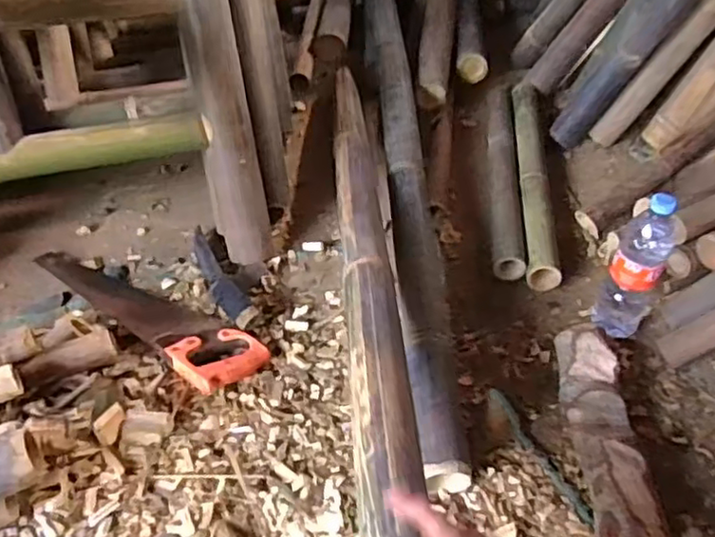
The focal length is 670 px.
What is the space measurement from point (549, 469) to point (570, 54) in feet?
3.345

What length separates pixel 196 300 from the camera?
3.570ft

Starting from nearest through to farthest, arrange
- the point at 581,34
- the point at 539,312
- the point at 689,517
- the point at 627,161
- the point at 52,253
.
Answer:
the point at 689,517 < the point at 539,312 < the point at 52,253 < the point at 627,161 < the point at 581,34

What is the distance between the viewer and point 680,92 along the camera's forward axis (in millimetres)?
1288

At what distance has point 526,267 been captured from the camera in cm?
105.5

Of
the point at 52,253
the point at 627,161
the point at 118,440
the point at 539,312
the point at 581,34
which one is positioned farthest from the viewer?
the point at 581,34

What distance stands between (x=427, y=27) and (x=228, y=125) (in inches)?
27.75

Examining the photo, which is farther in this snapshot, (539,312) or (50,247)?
(50,247)

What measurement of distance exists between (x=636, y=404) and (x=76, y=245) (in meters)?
0.958

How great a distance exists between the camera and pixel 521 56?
160.4cm

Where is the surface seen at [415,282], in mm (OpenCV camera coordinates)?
(86, 20, 982)

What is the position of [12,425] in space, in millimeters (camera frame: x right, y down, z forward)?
(-393, 179, 763)

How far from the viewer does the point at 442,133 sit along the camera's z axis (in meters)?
1.357

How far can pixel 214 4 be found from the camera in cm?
98.3

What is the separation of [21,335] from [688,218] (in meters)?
0.989

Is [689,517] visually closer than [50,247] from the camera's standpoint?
Yes

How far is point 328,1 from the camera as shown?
1719 millimetres

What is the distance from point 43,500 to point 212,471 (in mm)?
201

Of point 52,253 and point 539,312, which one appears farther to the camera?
point 52,253

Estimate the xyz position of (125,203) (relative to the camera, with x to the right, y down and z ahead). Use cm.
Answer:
(-44.2, -12.4, 127.6)

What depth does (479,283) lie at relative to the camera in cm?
108.5

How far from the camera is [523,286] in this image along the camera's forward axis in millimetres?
1060

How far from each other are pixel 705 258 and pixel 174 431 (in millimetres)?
803
